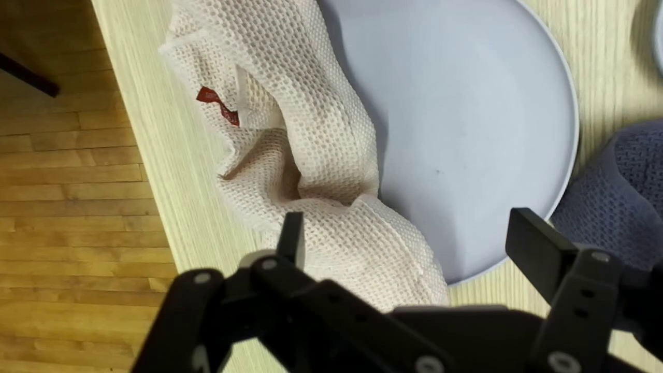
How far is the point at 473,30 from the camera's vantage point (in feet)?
0.91

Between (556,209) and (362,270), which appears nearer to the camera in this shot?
(362,270)

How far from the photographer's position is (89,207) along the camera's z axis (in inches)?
50.85

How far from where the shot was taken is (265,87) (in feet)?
0.89

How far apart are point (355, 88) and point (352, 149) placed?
0.05 meters

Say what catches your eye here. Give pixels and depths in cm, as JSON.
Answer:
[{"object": "peach waffle-weave towel", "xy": [336, 124], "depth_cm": 28.3}, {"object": "small red label", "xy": [208, 96], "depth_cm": 27.9}, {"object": "round gray plate", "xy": [476, 114], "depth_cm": 29.4}]

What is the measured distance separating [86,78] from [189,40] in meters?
1.08

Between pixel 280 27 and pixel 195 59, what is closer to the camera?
pixel 280 27

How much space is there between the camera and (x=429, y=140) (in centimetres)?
30.7

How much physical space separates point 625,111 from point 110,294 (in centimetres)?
158.7

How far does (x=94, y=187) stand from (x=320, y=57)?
4.158 feet

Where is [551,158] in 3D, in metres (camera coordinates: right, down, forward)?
(0.164, -0.018, 0.287)

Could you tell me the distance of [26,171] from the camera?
1298 millimetres

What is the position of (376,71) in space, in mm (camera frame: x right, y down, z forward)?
(33, -88, 300)

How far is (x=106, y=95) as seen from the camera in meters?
1.16

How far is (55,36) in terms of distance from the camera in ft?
3.72

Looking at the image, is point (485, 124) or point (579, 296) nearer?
point (579, 296)

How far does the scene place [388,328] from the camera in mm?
79
